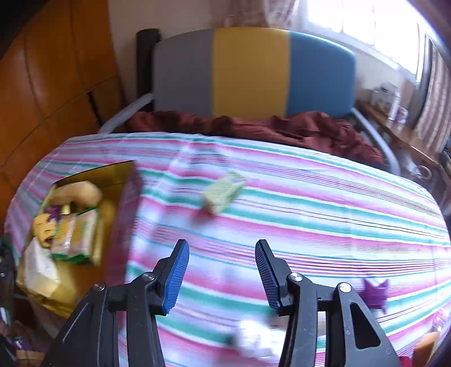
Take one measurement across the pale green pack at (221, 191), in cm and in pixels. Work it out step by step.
Real size ≈ 7.8 cm
Opposite edges: (205, 209), (239, 173)
Size in the image = √((239 − 205)² + (209 − 173)²) = 50 px
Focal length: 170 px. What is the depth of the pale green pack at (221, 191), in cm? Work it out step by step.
Depth = focal length × real size ÷ size in the image = 170 × 7.8 ÷ 50 = 26.5 cm
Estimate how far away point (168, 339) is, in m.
0.15
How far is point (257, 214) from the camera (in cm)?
26.5
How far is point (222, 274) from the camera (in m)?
0.20
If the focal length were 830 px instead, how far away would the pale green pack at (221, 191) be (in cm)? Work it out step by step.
Depth = focal length × real size ÷ size in the image = 830 × 7.8 ÷ 50 = 129.5 cm
